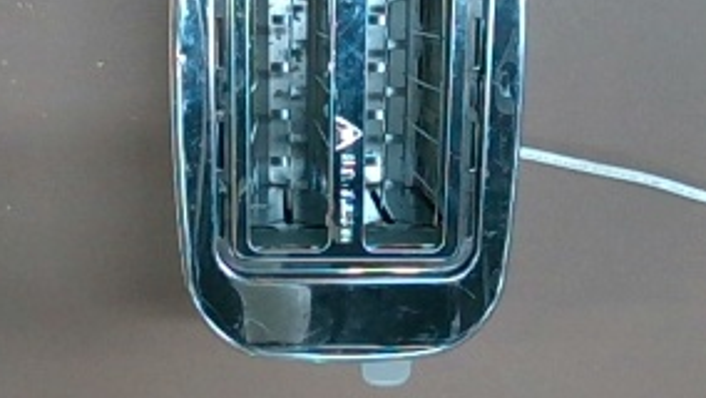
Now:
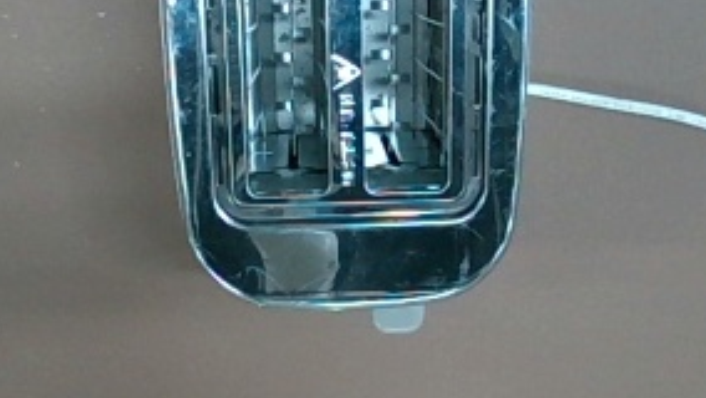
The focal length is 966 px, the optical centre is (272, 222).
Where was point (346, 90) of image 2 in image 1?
[348, 151]
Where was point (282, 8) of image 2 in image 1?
[280, 67]
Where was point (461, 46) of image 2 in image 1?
[459, 112]
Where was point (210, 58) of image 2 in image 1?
[217, 115]
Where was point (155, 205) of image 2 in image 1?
[144, 251]
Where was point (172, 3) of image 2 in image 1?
[183, 61]
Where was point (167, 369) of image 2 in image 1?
out of view
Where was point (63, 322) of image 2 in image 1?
[48, 365]
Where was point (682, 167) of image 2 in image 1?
[656, 231]
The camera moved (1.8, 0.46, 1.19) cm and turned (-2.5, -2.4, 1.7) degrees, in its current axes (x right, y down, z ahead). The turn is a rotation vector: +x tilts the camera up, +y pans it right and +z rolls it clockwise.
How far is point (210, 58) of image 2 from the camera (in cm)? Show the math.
Match in image 1: (217, 115)
Lens distortion: small
With the camera's turn undone = (217, 115) rotated by (2.5, 2.4, -1.7) degrees = (254, 73)
Shift in x = 254 - 210 = 44 px
Pixels from centre = 254 - 272 = -18 px
Depth = (focal length * move right - pixels from centre * move ahead) / shift = (966 * 1.8 - (-18) * 1.19) / 44 = (1738.8 - (-21.42)) / 44 = 1760.22 / 44 = 40.0 cm
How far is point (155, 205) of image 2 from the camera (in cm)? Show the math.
Match in image 1: (144, 251)
Lens distortion: small
With the camera's turn undone = (144, 251) rotated by (2.5, 2.4, -1.7) degrees = (185, 212)
Shift in x = 185 - 155 = 30 px
Pixels from centre = 185 - 272 = -87 px
Depth = (focal length * move right - pixels from centre * move ahead) / shift = (966 * 1.8 - (-87) * 1.19) / 30 = (1738.8 - (-103.53)) / 30 = 1842.33 / 30 = 61.4 cm
